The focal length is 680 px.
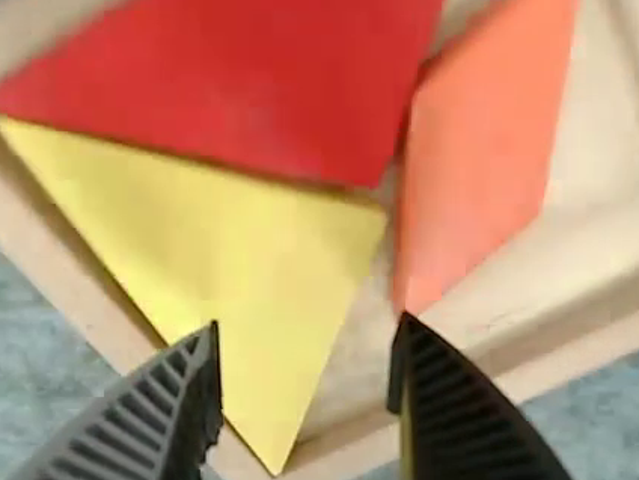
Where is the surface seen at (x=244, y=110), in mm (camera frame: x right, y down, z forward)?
(-12, -21, 113)

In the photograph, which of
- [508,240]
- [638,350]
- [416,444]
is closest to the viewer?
[416,444]

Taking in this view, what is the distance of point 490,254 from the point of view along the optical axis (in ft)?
0.454

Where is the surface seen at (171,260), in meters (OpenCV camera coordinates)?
(-0.028, 0.004, 0.126)

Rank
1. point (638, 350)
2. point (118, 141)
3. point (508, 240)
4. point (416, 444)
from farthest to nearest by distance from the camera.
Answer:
point (638, 350) → point (508, 240) → point (118, 141) → point (416, 444)

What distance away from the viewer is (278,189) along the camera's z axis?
0.120 meters

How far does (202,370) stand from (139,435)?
1.9 cm

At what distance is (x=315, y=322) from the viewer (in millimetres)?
135

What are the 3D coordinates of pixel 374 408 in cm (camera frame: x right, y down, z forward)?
(1.3, 3.8, 15.5)

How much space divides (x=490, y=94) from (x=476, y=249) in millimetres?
31

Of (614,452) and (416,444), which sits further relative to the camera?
(614,452)

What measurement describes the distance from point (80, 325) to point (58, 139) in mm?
38

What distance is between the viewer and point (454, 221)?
12.8 cm

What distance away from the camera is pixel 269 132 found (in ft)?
0.378

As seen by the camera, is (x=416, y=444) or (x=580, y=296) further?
(x=580, y=296)

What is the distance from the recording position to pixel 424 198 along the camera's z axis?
12.4cm

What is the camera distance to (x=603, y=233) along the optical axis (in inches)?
5.48

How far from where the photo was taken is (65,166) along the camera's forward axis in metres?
0.115

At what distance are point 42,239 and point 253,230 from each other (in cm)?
3.8

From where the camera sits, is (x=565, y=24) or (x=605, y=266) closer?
(x=565, y=24)

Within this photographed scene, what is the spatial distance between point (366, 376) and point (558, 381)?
0.133 feet

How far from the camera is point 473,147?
4.75 inches
